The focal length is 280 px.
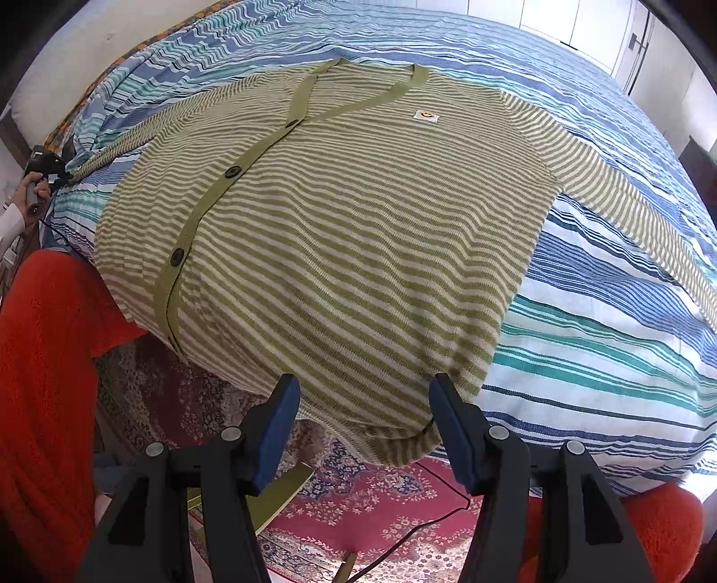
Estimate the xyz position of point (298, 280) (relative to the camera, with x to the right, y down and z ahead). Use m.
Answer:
(-0.035, -0.016, 0.155)

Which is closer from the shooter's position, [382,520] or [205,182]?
[205,182]

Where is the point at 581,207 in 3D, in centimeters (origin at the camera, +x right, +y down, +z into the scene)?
(19.2, -8.7, 16.9)

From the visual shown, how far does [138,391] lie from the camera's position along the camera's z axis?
61.2 centimetres

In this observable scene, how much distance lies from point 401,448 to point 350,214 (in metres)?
0.143

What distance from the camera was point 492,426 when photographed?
0.075 metres

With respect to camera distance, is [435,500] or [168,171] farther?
[435,500]

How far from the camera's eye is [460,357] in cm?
13.3

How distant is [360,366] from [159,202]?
0.238 meters

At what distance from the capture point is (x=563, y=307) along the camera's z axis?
0.452 feet

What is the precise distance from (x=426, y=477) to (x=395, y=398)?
0.480 m

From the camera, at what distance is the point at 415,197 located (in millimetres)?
173

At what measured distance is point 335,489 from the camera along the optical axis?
1.598ft

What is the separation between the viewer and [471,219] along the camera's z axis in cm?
16.3

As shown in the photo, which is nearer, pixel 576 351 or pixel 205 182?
pixel 576 351

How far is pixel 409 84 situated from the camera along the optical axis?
237 millimetres

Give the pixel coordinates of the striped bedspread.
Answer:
[604,323]

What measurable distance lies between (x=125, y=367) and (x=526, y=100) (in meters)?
1.166
